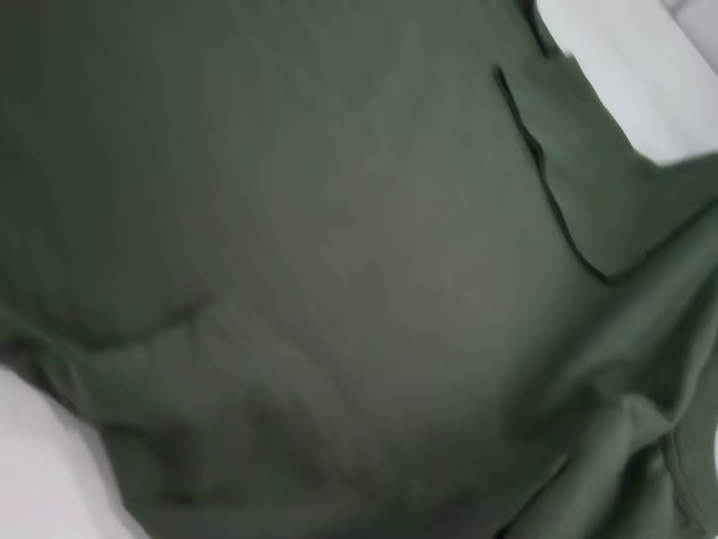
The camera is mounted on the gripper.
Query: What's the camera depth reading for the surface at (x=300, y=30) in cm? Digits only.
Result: 40.1
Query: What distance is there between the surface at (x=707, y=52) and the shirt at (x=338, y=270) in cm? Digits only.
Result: 65.0
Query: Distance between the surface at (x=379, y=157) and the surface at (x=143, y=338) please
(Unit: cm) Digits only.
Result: 18.4
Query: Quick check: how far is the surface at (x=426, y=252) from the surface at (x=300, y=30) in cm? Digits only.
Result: 15.1
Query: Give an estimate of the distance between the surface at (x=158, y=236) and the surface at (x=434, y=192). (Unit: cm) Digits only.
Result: 17.5
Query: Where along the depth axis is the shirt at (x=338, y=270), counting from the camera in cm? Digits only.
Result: 33.0
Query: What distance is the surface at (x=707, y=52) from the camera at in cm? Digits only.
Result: 77.4
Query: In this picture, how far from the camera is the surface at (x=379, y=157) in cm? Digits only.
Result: 38.6
